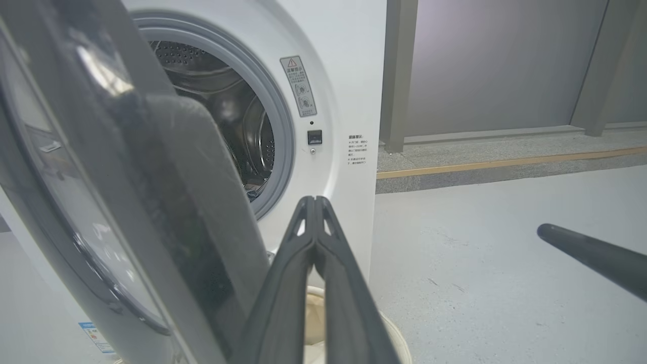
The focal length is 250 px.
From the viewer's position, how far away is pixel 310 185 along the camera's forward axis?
1.357ft

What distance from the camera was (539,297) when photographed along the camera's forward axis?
65.0 centimetres

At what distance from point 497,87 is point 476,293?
49.40 inches

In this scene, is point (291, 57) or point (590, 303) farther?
point (590, 303)

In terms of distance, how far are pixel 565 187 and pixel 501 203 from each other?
427mm

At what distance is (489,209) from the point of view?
3.456 ft

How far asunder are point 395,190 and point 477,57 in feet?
2.865

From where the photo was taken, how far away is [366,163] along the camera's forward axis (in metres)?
0.392

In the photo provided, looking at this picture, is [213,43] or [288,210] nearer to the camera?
[213,43]

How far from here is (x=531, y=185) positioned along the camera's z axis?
1223mm

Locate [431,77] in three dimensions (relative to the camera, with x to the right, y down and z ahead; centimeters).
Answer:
(60.2, -54.2, 133.8)

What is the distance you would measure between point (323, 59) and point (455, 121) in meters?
1.414

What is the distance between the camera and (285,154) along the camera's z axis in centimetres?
38.5

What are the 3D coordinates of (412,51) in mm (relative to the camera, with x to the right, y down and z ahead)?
(464, -640, 1256)

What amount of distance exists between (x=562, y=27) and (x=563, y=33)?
37 millimetres

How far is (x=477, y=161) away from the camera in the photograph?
1245mm

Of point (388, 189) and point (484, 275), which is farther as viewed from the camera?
point (388, 189)

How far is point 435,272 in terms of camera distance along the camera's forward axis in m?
0.755

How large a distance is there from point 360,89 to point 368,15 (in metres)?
0.090

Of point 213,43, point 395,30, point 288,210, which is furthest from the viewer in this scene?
point 395,30

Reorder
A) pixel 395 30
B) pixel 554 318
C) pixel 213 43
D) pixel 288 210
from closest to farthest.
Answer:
pixel 213 43, pixel 288 210, pixel 554 318, pixel 395 30

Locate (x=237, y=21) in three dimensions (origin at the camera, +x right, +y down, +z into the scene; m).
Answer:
(-0.108, -0.197, 0.308)

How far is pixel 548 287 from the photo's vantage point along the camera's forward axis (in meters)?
0.677
